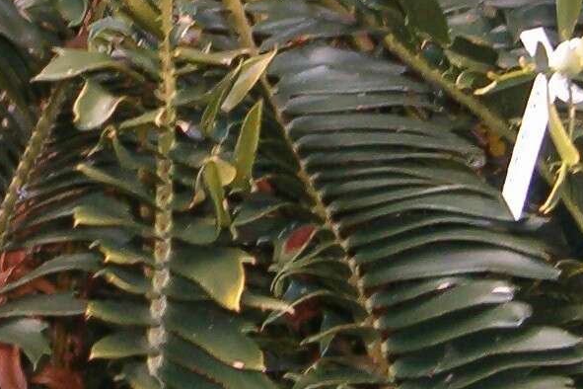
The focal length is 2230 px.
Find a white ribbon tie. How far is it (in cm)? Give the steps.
Position in the image: (541, 109)
Endpoints: (509, 210), (573, 38)
Size in the image = √((573 - 509)² + (210 - 38)²) = 184 px
Physical size ≈ 10.0 cm
Depth = focal length · physical size / size in the image = 2230 · 10.0 / 184 = 121.2 cm
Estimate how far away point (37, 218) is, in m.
1.467
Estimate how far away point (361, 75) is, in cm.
151.4
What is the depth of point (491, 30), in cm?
148.0
